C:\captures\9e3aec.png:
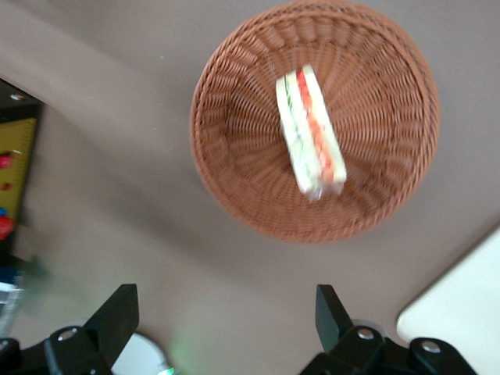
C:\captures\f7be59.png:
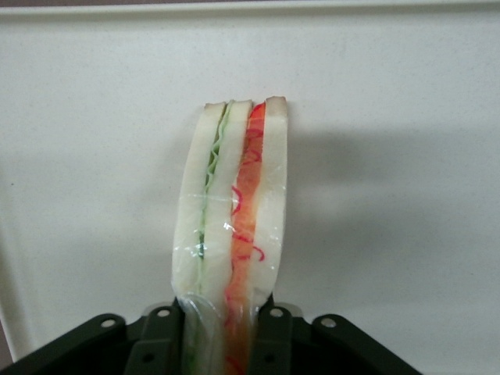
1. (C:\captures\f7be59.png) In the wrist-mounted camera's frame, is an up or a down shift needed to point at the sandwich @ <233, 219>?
up
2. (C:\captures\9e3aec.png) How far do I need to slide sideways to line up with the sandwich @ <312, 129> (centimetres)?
7.7 right
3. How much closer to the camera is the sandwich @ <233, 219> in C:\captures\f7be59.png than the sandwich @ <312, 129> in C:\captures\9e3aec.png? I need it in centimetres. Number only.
19.8
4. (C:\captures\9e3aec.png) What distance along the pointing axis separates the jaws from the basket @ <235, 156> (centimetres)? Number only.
28.1
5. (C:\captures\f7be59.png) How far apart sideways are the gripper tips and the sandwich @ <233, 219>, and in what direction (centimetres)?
0.4 right
